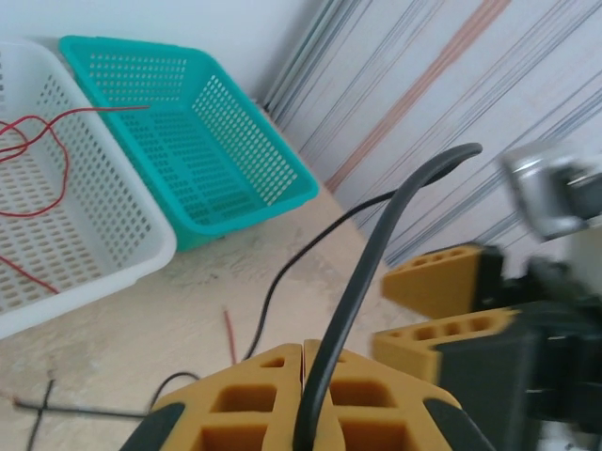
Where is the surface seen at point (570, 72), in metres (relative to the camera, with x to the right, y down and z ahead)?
(0.422, -0.232, 0.560)

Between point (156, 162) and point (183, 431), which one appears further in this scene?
point (156, 162)

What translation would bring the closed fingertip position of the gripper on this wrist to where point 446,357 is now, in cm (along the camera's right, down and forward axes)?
(5.8, 1.9, 5.1)

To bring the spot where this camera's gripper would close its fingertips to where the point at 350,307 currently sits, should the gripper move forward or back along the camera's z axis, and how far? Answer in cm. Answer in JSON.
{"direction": "back", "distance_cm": 3.0}

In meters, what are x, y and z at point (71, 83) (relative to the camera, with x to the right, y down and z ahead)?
(-0.276, -0.172, 0.445)

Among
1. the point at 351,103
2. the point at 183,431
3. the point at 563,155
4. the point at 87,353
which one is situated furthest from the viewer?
the point at 351,103

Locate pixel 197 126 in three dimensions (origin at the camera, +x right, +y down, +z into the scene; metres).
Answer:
(-0.188, -0.181, 0.685)

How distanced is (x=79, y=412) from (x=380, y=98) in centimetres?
70.9

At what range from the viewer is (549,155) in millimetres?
155

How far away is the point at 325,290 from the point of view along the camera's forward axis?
2.028ft

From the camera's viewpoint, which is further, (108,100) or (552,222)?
(108,100)

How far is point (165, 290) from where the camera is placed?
462mm

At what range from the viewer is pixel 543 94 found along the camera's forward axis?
0.587 meters

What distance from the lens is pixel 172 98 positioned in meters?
0.673

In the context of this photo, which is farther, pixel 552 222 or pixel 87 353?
pixel 87 353

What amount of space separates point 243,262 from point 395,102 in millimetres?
450

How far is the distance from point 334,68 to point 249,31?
0.195 meters

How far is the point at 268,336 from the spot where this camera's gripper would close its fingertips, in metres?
0.429

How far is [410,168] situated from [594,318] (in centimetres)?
62.9

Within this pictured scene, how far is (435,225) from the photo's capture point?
746 millimetres

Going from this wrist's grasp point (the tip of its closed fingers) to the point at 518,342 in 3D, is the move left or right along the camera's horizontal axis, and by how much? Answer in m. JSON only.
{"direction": "right", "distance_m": 0.082}

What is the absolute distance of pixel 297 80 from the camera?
2.837ft

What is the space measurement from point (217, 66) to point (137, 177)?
0.335m

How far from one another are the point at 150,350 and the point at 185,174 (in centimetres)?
29.2

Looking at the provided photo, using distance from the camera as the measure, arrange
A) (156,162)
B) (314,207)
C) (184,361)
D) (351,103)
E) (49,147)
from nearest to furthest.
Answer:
(184,361), (49,147), (156,162), (314,207), (351,103)

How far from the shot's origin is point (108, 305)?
414 mm

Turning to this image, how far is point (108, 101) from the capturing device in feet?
1.923
